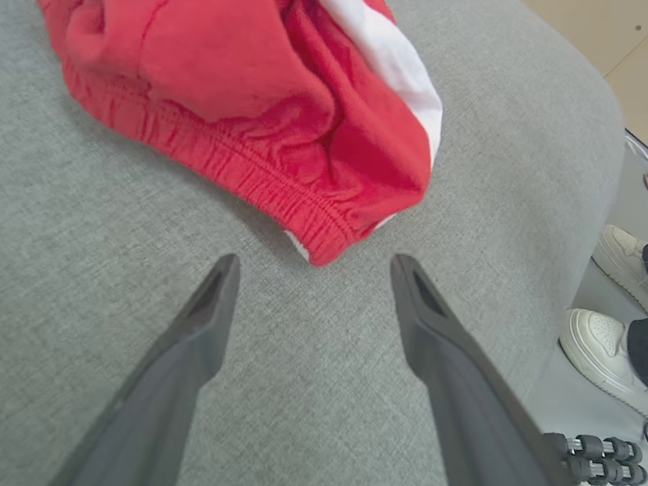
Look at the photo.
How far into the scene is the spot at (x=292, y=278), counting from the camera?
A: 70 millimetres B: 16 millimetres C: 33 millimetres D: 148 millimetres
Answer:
D
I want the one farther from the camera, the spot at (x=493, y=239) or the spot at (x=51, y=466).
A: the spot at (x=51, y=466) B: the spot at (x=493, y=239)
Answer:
B
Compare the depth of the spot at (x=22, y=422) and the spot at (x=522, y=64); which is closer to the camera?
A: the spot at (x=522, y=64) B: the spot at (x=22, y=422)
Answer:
B
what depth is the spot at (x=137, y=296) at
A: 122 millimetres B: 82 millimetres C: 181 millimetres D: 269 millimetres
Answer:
A
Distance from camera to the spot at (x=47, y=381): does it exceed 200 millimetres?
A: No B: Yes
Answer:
A
